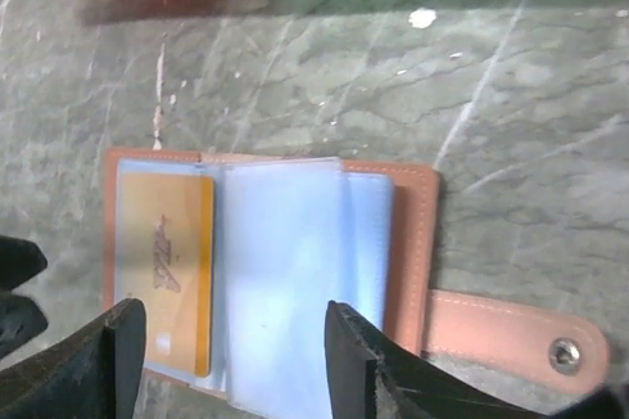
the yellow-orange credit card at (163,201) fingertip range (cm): 10.5
